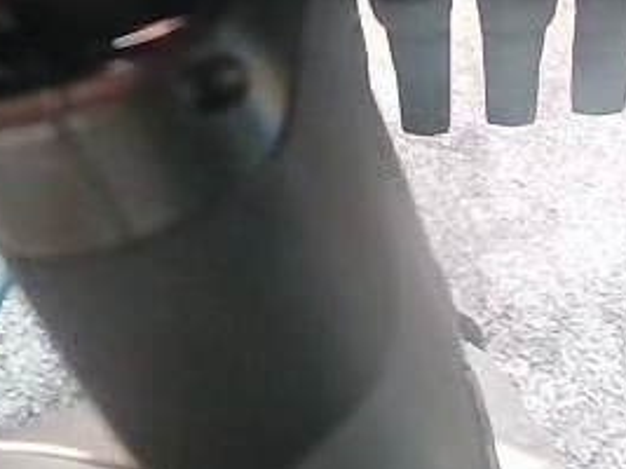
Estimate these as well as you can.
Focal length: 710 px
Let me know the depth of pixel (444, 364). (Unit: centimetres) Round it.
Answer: Maybe 8 cm.
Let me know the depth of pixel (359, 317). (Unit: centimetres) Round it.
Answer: Maybe 7 cm.
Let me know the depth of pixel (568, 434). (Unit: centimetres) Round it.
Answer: Maybe 56 cm.
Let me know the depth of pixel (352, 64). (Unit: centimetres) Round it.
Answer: Maybe 7 cm.
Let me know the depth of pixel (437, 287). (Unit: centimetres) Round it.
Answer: Maybe 8 cm.
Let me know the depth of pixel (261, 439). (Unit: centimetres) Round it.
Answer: Maybe 8 cm.
